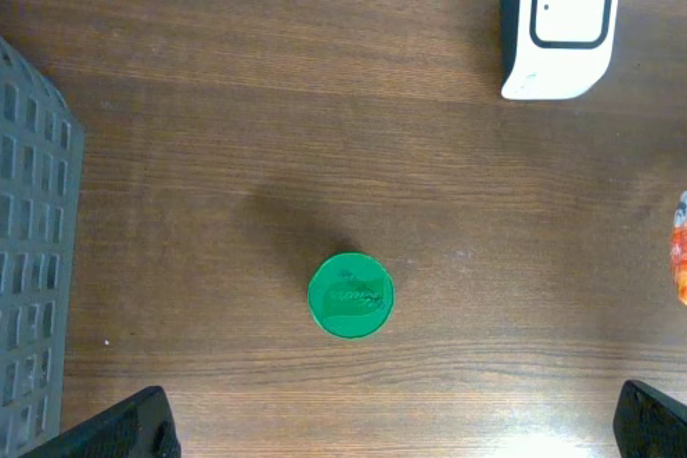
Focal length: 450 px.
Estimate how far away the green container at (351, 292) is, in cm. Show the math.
Actual size ≈ 6.4 cm
Edge pixels: (308, 296), (394, 296)
Size in the image = 394 − 308 = 86 px
Distance = focal length × actual size / size in the image = 450 × 6.4 / 86 = 33.5 cm
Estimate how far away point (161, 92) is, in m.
0.41
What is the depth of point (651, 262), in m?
0.47
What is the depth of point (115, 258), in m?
0.39
